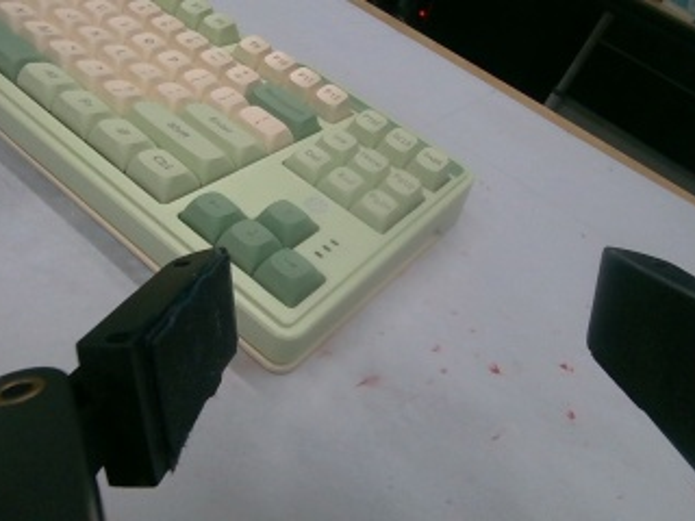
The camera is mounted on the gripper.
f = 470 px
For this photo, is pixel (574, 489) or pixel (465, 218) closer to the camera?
Pixel (574, 489).
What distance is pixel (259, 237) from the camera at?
6.8 inches.
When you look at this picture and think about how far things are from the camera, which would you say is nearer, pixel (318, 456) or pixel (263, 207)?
Pixel (318, 456).
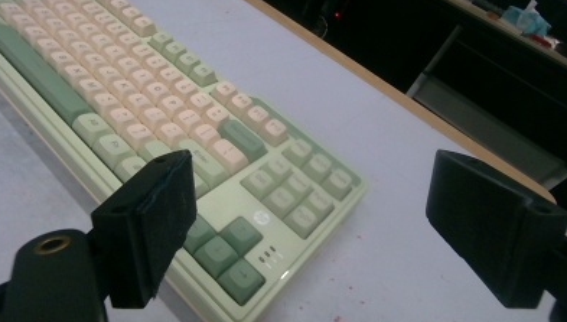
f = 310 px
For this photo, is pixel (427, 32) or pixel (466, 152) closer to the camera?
Pixel (466, 152).
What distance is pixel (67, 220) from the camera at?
7.2 inches.
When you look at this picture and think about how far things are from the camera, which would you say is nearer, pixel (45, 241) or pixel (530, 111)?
Pixel (45, 241).
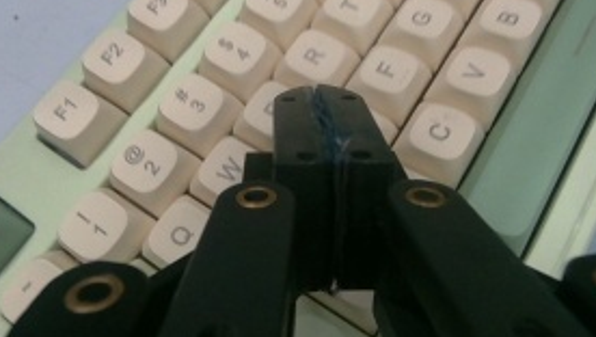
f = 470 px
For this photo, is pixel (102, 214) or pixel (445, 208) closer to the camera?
Pixel (445, 208).
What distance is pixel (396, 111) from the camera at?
4.5 inches.
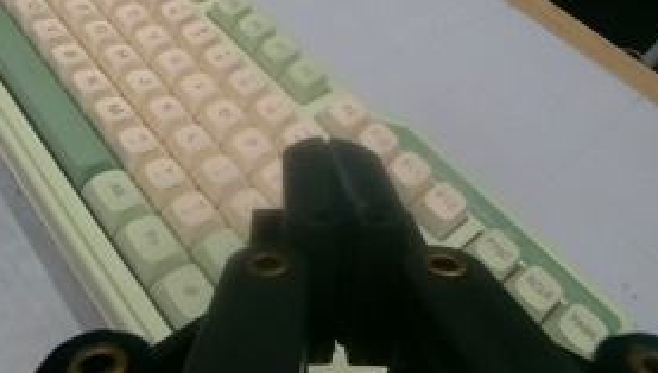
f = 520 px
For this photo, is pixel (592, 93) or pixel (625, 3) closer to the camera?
Pixel (592, 93).
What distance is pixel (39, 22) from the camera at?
8.5 inches.
